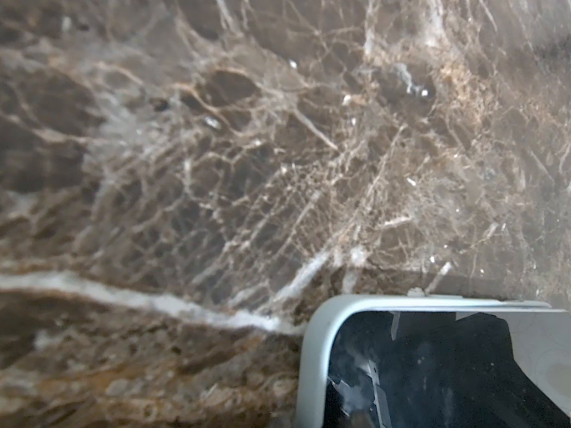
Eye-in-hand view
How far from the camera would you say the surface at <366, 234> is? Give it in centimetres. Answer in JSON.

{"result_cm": 11.7}

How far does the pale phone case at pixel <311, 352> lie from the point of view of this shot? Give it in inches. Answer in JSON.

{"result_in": 3.8}

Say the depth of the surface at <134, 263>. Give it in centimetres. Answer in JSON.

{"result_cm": 8.1}

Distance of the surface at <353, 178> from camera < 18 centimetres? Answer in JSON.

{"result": true}

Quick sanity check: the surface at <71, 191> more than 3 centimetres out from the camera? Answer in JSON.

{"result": true}

